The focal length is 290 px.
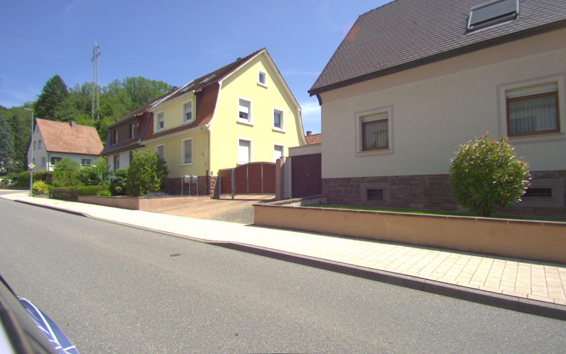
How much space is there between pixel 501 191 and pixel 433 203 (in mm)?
3158

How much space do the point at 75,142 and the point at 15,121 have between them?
28.0 m

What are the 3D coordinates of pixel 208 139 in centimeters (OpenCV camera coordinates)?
(-411, -209, 1724)

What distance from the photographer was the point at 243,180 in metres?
15.9

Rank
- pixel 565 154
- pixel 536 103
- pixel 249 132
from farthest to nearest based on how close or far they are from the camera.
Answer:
1. pixel 249 132
2. pixel 536 103
3. pixel 565 154

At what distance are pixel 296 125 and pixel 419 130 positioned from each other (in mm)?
14556

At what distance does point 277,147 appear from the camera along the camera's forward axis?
2186 cm

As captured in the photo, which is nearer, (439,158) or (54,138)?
(439,158)

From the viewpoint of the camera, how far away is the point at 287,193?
13.7 metres

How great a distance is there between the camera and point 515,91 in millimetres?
8018

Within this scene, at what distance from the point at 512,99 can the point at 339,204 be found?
607 centimetres

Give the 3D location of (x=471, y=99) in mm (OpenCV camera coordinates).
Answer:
(5573, -2152, 8490)

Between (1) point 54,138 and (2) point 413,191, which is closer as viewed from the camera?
(2) point 413,191

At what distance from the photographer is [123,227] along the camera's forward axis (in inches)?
386

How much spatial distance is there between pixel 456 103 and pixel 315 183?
597cm

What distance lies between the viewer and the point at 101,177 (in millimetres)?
20579

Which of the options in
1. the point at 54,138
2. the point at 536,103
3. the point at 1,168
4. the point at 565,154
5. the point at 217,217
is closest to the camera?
the point at 565,154

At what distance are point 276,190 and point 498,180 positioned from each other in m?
8.82

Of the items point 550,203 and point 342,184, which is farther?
point 342,184

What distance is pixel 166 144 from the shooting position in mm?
20594

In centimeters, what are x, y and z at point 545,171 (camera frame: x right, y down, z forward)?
(667, -10, 734)

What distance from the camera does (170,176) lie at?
20.1 m

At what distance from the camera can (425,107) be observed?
9.28 m
